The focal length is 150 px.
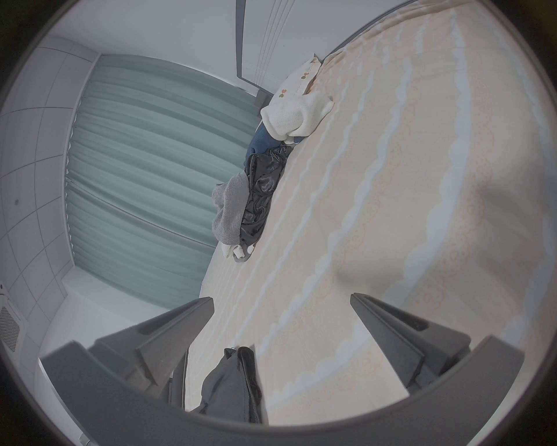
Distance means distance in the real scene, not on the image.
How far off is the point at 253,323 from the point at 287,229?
17.2 cm

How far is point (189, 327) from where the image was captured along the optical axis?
0.061 m

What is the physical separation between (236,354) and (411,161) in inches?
12.77

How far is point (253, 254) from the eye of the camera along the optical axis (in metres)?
0.351

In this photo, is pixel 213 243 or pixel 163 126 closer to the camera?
pixel 163 126

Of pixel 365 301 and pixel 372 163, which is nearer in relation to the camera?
pixel 365 301

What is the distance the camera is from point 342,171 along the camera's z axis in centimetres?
17.3

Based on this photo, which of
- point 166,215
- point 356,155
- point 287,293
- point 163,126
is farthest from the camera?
point 166,215

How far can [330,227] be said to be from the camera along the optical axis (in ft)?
0.525

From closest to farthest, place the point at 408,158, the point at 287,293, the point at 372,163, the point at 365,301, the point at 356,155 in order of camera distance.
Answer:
1. the point at 365,301
2. the point at 408,158
3. the point at 372,163
4. the point at 356,155
5. the point at 287,293

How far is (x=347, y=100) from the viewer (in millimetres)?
215

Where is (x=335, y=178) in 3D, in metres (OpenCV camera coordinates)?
(0.073, -0.057, 0.181)

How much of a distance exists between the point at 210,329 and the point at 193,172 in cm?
141.7

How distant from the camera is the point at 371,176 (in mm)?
129

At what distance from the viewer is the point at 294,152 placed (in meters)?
0.368

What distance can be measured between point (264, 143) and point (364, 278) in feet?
1.245

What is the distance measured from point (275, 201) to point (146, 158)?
5.539 ft

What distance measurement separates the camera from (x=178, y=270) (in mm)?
1797

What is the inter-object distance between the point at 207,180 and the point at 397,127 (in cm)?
161.5

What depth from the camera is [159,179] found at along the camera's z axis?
129.6 centimetres

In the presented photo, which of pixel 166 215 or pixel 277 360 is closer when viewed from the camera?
pixel 277 360

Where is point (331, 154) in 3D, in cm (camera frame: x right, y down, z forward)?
(8.0, -10.3, 20.7)

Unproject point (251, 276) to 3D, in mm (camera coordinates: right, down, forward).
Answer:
(-58, 115, 314)
